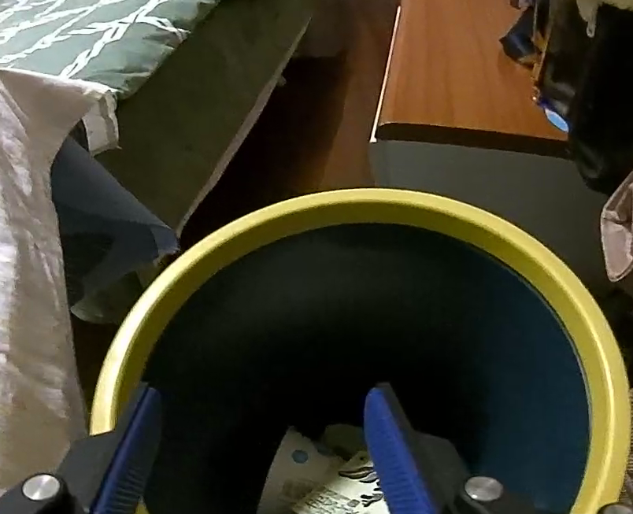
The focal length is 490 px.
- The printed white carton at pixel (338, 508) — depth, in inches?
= 10.9
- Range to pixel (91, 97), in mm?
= 417
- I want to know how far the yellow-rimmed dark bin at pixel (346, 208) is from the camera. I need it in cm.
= 26.5
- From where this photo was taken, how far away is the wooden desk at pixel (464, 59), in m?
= 0.641
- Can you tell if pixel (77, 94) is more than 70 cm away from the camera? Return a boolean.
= false
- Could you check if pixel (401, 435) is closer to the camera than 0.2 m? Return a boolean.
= true
